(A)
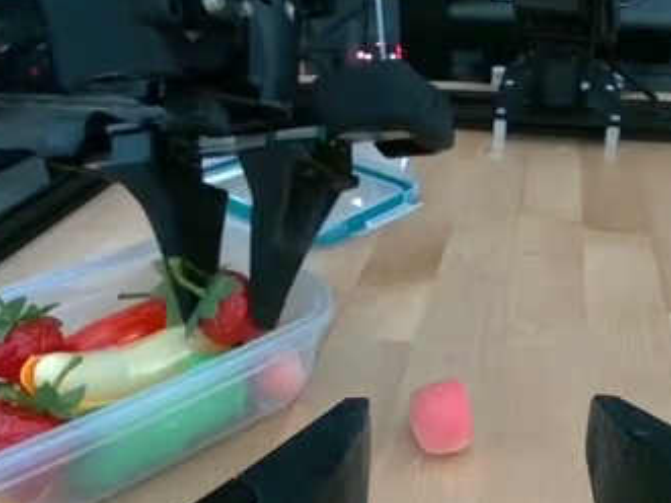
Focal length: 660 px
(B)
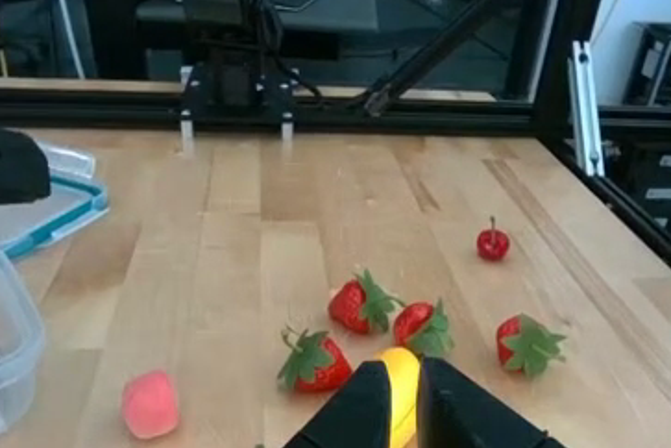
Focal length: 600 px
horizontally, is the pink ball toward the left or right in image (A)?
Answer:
right
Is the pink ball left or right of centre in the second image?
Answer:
left
